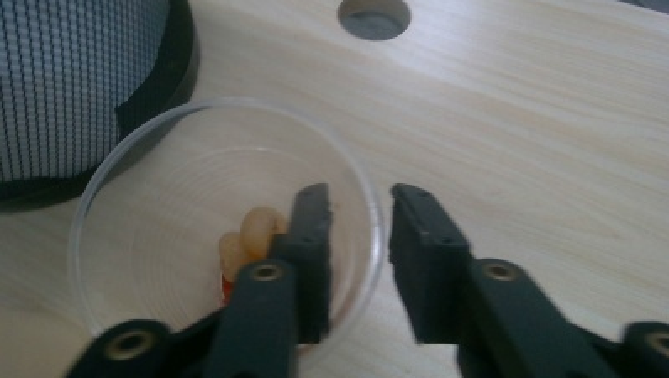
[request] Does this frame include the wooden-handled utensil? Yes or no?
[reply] no
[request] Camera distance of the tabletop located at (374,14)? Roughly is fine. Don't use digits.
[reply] twenty-five centimetres
